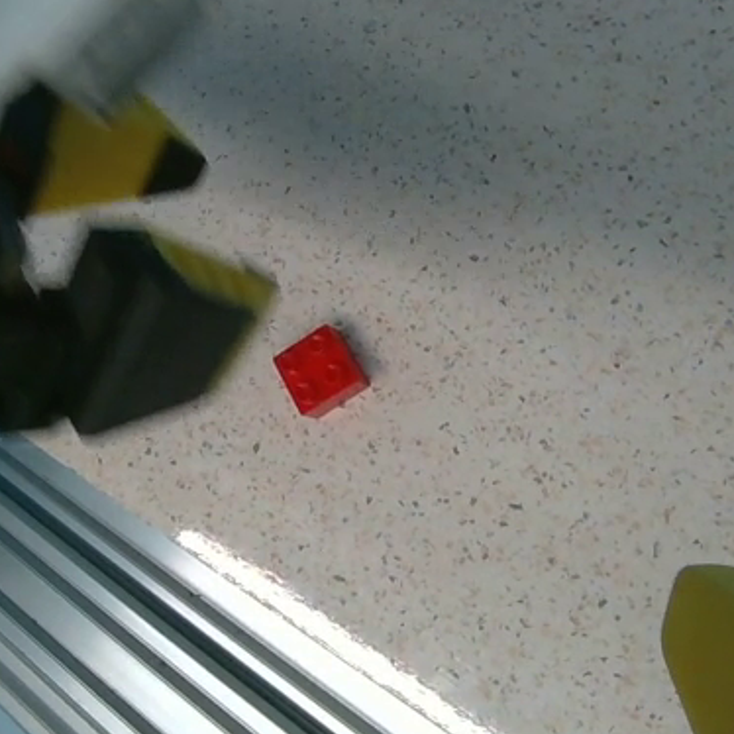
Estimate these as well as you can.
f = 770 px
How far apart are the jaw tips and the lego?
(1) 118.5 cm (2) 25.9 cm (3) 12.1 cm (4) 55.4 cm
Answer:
2
